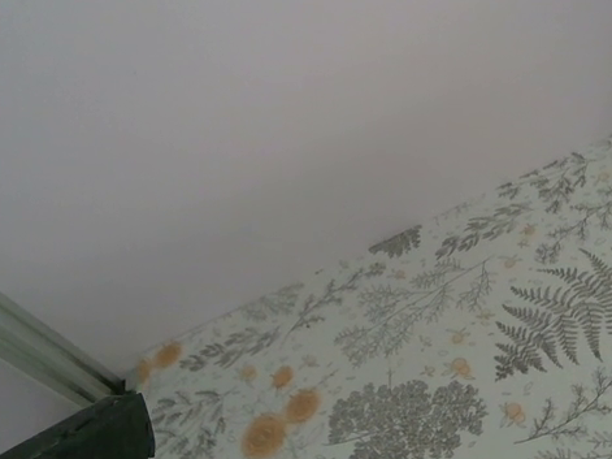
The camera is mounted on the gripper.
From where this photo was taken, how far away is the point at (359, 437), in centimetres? 45.3
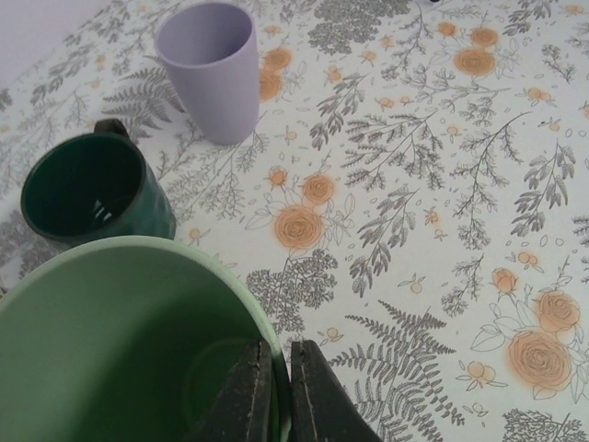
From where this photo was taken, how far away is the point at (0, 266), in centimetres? 33.3
